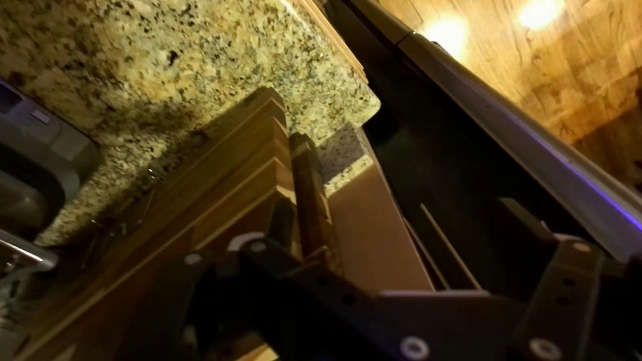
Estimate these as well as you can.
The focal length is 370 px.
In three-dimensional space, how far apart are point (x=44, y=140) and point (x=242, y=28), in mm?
297 mm
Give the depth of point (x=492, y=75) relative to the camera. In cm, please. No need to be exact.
162 cm
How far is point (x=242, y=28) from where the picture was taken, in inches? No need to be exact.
20 in
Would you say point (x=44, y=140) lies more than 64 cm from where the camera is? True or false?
False
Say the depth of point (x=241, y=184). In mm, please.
369 mm
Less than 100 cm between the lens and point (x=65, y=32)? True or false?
True
